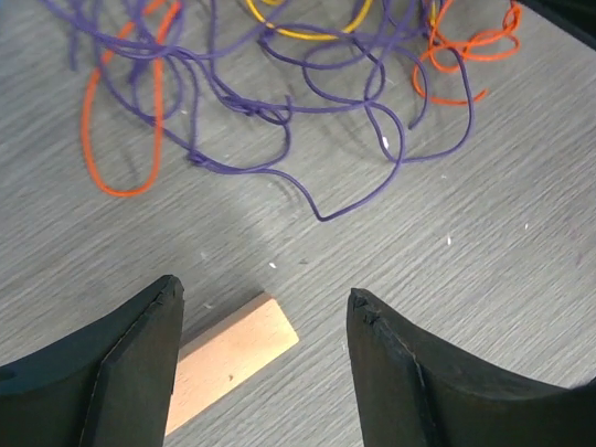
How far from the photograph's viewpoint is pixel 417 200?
0.24m

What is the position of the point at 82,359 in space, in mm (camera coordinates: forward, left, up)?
(81, 38, -24)

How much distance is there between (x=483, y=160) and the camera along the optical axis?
254 millimetres

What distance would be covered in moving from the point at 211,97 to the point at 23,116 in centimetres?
7.6

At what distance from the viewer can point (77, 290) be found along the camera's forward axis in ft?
0.64

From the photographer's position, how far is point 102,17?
0.19m

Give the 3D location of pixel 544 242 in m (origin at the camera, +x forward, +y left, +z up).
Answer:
(0.271, -0.136, -0.011)

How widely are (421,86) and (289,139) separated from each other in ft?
0.24

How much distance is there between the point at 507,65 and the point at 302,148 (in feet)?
0.40

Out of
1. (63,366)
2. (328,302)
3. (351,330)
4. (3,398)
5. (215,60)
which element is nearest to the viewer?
(3,398)

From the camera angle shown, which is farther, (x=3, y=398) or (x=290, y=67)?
(x=290, y=67)

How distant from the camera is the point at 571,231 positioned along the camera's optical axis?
0.28 meters

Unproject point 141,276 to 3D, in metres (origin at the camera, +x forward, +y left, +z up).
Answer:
(0.202, 0.068, -0.023)

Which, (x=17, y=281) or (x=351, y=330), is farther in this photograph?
(x=17, y=281)

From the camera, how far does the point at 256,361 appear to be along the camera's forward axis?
0.676ft

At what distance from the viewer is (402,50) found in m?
0.24

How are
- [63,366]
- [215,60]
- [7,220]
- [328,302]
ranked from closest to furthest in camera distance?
[63,366]
[7,220]
[215,60]
[328,302]

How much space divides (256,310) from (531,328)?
164 mm

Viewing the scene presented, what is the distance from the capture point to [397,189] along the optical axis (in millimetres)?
239

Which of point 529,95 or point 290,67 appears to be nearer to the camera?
point 290,67

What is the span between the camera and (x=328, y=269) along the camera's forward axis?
0.754ft

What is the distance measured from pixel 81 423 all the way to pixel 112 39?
17.0 centimetres

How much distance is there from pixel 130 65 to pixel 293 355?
0.15 m
